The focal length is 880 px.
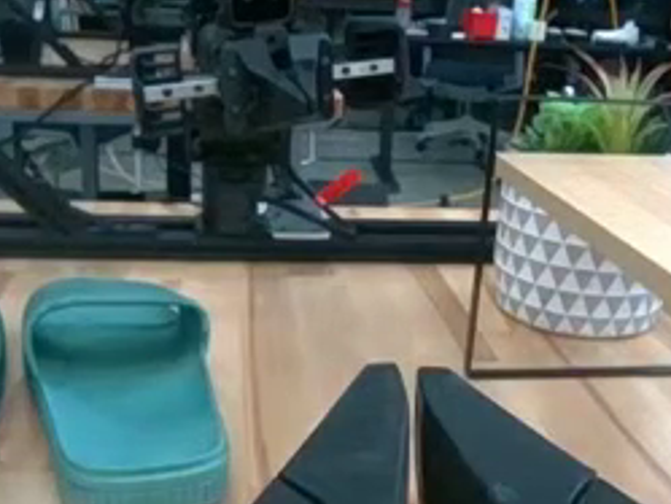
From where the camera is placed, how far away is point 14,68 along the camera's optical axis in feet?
6.078

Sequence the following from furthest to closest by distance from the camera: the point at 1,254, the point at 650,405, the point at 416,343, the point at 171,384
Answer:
1. the point at 1,254
2. the point at 416,343
3. the point at 650,405
4. the point at 171,384

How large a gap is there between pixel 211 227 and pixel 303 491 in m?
0.704

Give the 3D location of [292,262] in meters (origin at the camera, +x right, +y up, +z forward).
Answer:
(-0.037, -0.009, 0.759)

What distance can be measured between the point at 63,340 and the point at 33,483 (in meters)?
0.104

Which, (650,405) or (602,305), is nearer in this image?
(650,405)

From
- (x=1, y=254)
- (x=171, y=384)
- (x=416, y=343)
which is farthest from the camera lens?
(x=1, y=254)

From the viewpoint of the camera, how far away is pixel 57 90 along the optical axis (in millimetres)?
1731

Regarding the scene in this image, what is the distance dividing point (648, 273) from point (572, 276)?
287mm

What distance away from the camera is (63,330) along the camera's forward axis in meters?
0.523

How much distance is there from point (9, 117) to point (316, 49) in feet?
4.264

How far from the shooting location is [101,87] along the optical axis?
171.1 centimetres

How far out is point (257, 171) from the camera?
757 mm

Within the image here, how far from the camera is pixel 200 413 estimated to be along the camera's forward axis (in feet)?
1.514

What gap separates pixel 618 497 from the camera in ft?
0.236

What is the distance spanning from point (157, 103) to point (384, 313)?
228 mm

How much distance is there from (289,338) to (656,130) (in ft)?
0.968

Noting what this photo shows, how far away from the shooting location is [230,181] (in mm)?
754

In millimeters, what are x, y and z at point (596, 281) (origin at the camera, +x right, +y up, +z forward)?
(186, -21, 622)

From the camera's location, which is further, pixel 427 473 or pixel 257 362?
pixel 257 362

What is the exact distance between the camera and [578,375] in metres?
0.581

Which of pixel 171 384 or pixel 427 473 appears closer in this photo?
pixel 427 473

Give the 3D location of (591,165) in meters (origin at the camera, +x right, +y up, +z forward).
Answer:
(0.145, 0.049, 0.497)
